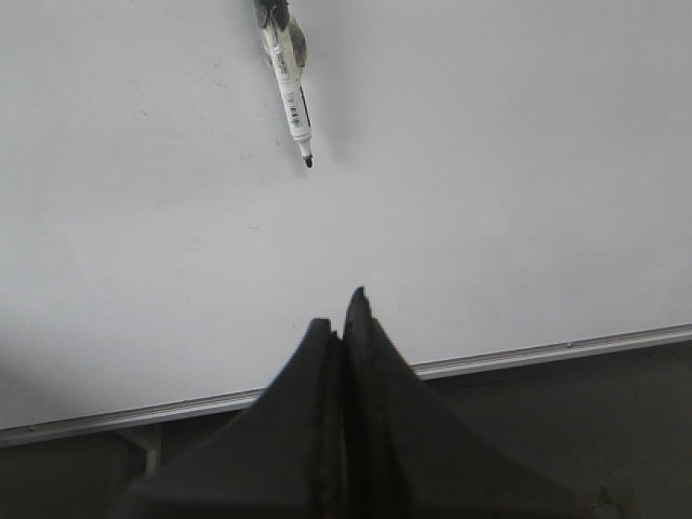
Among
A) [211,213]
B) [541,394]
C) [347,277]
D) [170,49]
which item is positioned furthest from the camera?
[541,394]

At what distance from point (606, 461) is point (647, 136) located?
3.023 ft

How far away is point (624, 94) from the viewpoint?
39.7 centimetres

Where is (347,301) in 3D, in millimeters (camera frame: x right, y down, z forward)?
(1, 56, 449)

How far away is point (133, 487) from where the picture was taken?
5.9cm

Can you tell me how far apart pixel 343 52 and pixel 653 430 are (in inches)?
44.63

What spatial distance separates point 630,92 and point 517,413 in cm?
92.2

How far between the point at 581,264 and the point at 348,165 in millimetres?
219

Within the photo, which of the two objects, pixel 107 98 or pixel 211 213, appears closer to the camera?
pixel 107 98

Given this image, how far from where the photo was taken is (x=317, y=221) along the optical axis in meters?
0.42

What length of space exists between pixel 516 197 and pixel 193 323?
284mm

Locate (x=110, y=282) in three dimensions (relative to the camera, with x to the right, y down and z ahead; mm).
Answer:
(-185, 37, 418)

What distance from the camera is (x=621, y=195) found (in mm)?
429

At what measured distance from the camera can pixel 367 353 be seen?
0.332 ft

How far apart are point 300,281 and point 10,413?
0.923ft

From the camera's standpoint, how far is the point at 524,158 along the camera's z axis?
0.41 m

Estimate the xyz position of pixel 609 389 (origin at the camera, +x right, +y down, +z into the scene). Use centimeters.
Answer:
(57.9, 34.1, 118.0)

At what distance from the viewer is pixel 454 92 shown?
38.5 cm

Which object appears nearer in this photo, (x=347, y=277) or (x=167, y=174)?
(x=167, y=174)

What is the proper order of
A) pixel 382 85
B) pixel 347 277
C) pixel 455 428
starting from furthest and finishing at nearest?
pixel 347 277 > pixel 382 85 > pixel 455 428

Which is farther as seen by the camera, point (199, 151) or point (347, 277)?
point (347, 277)

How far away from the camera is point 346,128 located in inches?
15.24

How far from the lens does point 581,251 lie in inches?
17.63
